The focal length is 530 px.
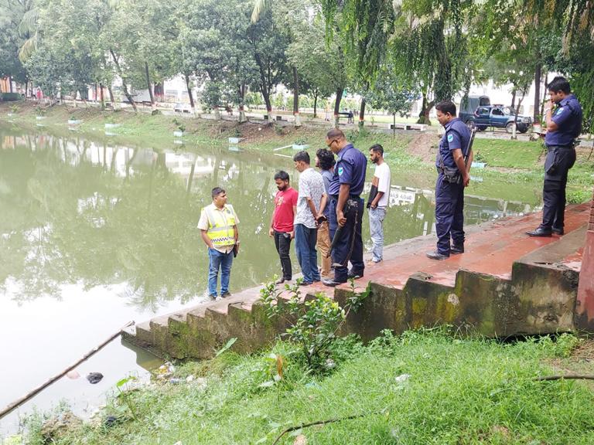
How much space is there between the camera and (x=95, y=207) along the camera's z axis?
1427 cm

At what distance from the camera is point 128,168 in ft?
69.0

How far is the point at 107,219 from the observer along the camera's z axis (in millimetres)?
12887

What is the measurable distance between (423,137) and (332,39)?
1715cm

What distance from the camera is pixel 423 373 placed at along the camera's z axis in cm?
327

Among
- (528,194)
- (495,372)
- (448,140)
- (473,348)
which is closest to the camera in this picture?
(495,372)

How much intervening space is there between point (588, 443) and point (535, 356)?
3.14ft

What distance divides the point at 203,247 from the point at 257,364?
6.04m

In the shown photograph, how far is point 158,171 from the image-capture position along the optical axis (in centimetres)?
2032

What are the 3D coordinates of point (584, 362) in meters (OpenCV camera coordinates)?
(1.76, 0.86, 3.17)

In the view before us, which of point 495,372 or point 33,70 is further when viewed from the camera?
point 33,70

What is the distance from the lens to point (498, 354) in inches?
132

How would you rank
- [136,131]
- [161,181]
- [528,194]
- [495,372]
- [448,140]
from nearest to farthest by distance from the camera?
[495,372]
[448,140]
[528,194]
[161,181]
[136,131]

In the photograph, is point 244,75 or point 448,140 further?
point 244,75

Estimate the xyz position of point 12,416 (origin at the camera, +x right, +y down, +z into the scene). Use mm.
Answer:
(-2613, 1788, 5133)

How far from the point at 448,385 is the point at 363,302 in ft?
5.39

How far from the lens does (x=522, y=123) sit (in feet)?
75.0

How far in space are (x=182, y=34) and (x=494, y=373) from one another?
88.2ft

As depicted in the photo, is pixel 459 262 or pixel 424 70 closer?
pixel 459 262

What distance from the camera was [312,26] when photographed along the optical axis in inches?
934

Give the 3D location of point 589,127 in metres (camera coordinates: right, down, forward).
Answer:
(6.54, -2.14, 11.53)

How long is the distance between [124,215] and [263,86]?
1779 centimetres

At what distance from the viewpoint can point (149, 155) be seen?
25.1 metres
